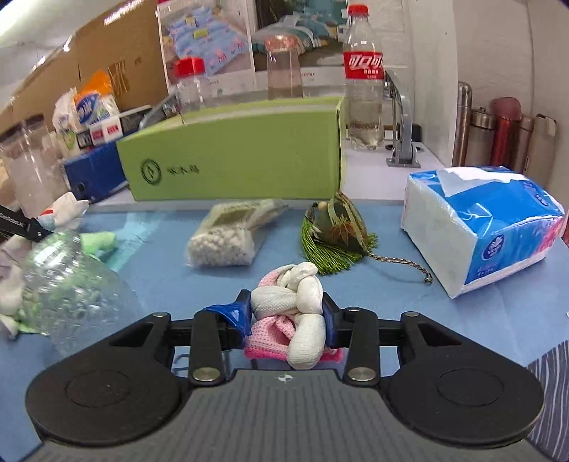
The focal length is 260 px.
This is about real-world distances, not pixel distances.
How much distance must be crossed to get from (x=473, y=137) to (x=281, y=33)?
0.442 metres

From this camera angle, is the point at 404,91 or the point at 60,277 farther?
the point at 404,91

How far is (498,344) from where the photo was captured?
0.392 feet

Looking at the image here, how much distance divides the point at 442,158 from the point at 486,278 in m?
0.258

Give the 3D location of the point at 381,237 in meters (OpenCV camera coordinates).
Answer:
(0.084, 0.004, 0.226)

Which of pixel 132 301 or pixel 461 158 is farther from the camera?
pixel 461 158

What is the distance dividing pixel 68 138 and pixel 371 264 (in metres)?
0.802

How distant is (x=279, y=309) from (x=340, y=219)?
11.0 cm

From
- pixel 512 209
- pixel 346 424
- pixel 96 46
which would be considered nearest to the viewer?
pixel 346 424

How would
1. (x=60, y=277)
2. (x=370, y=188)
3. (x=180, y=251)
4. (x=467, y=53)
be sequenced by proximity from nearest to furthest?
(x=60, y=277), (x=180, y=251), (x=370, y=188), (x=467, y=53)

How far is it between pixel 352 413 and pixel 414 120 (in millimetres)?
543

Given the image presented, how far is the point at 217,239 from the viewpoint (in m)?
0.206

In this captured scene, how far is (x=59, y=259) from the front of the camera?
11.3 centimetres

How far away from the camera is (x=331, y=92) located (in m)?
0.403

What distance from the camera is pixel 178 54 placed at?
1.454 ft

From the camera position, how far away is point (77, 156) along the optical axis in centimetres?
36.1

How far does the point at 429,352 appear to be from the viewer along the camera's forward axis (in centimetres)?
6.0

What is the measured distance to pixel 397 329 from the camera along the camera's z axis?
8.4cm

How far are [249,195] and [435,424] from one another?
0.865ft

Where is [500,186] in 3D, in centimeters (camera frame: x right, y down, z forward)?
(16.1, -3.6, 15.0)

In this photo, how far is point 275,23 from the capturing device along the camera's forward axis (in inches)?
15.72

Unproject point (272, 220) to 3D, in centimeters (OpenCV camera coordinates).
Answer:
(-1.4, -1.3, 26.7)

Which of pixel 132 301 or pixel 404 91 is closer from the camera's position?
pixel 132 301
